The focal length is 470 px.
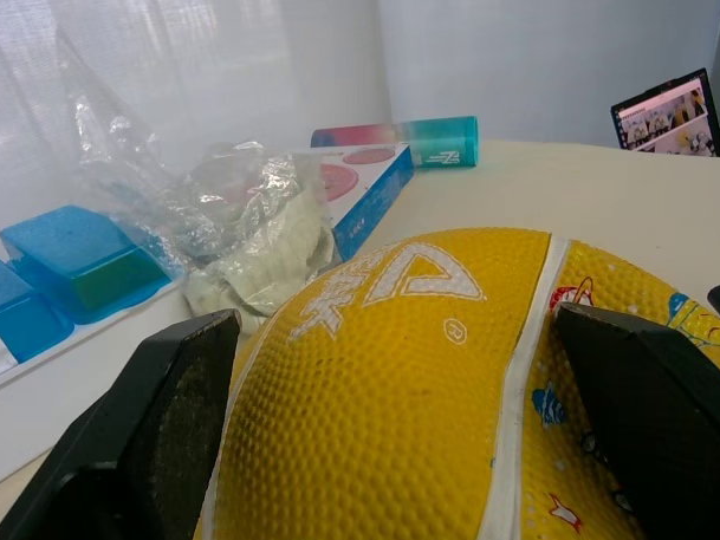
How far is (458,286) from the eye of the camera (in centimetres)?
10.2

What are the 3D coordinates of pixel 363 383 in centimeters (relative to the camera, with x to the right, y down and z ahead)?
(0.1, 2.0, 8.0)

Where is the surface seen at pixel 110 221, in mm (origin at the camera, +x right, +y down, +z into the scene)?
(-204, -40, 376)

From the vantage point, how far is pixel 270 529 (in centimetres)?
7.3

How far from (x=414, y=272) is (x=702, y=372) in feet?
0.182

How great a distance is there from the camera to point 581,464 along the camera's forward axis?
0.271ft

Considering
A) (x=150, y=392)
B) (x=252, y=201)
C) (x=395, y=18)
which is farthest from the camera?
(x=395, y=18)

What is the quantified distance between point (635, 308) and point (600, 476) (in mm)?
44

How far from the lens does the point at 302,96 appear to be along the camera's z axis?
0.841 metres

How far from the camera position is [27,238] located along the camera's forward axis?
36.8 centimetres

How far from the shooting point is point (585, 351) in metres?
0.089

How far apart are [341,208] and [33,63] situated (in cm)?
41.9

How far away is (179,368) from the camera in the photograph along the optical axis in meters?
0.071

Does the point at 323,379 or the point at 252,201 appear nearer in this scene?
the point at 323,379

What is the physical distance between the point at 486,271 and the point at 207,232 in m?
0.263

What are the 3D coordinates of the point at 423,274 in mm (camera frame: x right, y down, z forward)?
(14, 1, 104)

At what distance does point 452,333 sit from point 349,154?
524mm

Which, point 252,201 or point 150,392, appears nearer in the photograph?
point 150,392

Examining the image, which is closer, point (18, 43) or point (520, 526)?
point (520, 526)

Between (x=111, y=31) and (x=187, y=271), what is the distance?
0.453 m

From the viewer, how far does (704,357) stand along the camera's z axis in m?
0.069

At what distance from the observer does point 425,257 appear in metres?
0.112

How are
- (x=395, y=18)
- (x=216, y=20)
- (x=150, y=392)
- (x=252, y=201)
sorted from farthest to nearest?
1. (x=395, y=18)
2. (x=216, y=20)
3. (x=252, y=201)
4. (x=150, y=392)
